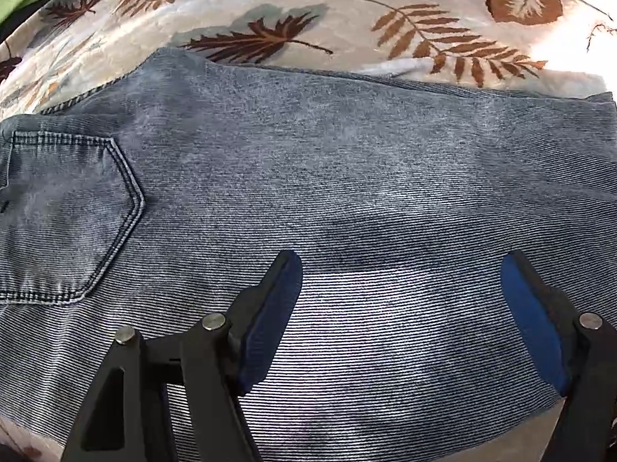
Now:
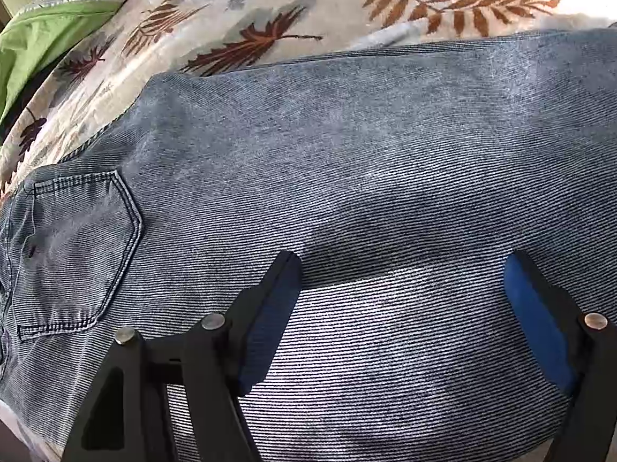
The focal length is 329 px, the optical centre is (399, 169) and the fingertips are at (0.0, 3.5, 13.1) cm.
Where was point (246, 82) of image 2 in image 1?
[267, 81]
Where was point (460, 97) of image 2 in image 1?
[461, 139]
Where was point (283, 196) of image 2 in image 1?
[299, 199]
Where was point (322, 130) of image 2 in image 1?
[337, 144]
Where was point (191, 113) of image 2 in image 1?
[199, 96]
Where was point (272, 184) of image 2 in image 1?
[288, 185]
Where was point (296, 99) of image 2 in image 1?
[314, 109]
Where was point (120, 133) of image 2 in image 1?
[118, 99]
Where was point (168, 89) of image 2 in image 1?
[177, 66]
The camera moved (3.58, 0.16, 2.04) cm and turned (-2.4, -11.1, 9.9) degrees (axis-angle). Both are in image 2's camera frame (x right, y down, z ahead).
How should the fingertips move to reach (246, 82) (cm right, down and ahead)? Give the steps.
In image 1: (267, 81)
Lens distortion: large, but it mostly cancels out here
Corrected for the turn = (267, 81) rotated by (2.4, 11.1, -9.9) degrees = (322, 89)
Disparity in x = 322 - 246 = 76 px
Pixels from centre = 322 - 399 = -77 px
Depth = (focal length * move right - pixels from centre * move ahead) / disparity = (329 * 3.58 - (-77) * 2.04) / 76 = (1177.82 - (-157.08)) / 76 = 1334.9 / 76 = 17.6 cm
Right of the camera ≈ -9.1 cm
Down from the camera ≈ -5.2 cm
Offset = (right, down, depth) - fingertips = (-9.1, -5.2, 17.6) - (0.0, 3.5, 13.1) = (-9.1, -8.7, 4.5) cm
Is that point where the fingertips would close? no
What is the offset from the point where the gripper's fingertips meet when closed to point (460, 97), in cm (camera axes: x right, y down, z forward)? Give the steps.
In image 1: (461, 139)
Lens distortion: small
Corrected for the turn = (461, 139) rotated by (2.4, 11.1, -9.9) degrees = (523, 106)
Disparity in x = 523 - 460 = 63 px
Pixels from centre = 523 - 399 = 124 px
Depth = (focal length * move right - pixels from centre * move ahead) / disparity = (329 * 3.58 - 124 * 2.04) / 63 = (1177.82 - 252.96) / 63 = 924.86 / 63 = 14.7 cm
Right of the camera = (x - centre x) * depth / focal length = (460 - 399) * 14.7 / 329 = 2.7 cm
Down from the camera = (y - centre y) * depth / focal length = (97 - 169) * 14.7 / 329 = -3.2 cm
Offset = (right, down, depth) - fingertips = (2.7, -3.2, 14.7) - (0.0, 3.5, 13.1) = (2.7, -6.7, 1.6) cm
Is that point where the fingertips would close? no
